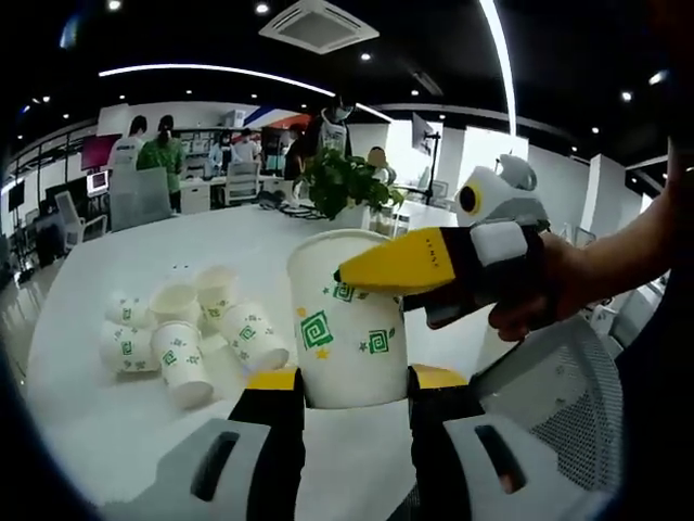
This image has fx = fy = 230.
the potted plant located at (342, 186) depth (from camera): 71 cm
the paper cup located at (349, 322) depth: 10 cm
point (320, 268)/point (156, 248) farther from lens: Point (156, 248)
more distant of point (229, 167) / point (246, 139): Point (246, 139)
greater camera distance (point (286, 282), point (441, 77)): Point (441, 77)
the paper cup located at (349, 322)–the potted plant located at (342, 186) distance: 67 cm
